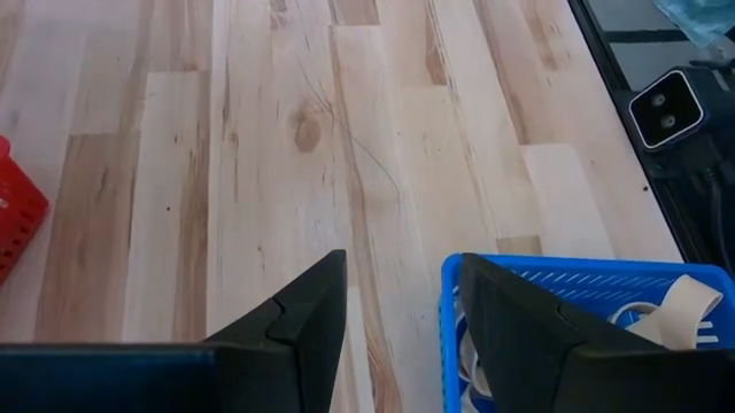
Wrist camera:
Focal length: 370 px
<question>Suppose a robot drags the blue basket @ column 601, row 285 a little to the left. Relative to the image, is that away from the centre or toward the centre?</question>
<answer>toward the centre</answer>
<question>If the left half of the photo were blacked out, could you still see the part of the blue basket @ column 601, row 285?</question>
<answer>yes</answer>
